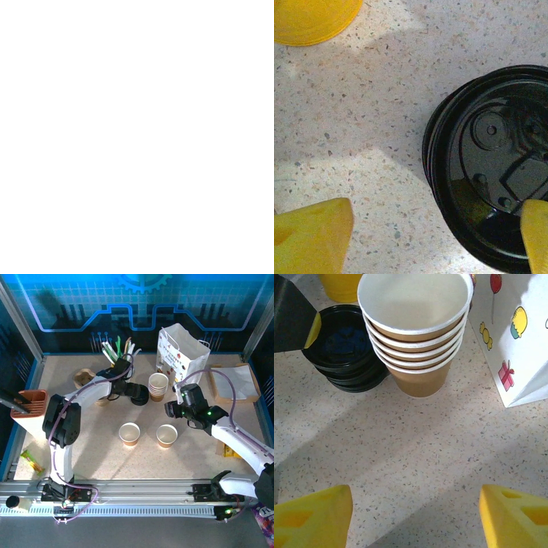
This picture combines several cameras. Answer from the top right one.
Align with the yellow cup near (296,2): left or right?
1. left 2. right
1
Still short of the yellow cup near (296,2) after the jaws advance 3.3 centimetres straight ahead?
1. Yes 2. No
1
